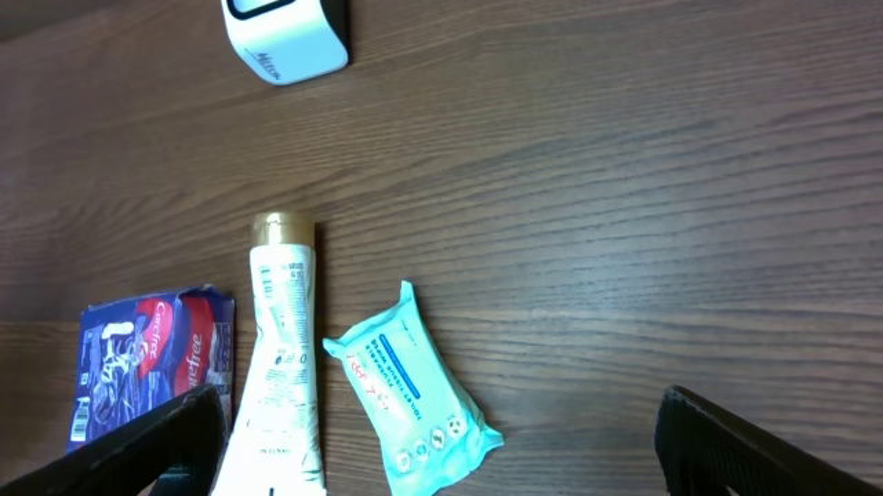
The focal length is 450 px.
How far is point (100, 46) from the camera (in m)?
0.524
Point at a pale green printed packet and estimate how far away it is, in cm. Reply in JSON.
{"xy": [436, 436], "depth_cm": 27.9}
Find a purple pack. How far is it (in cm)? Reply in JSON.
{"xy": [155, 349], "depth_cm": 32.5}
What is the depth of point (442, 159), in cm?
34.6
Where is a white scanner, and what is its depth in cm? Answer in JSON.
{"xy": [286, 33], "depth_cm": 35.3}
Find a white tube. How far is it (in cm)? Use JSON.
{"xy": [271, 467], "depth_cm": 30.9}
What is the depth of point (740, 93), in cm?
28.5
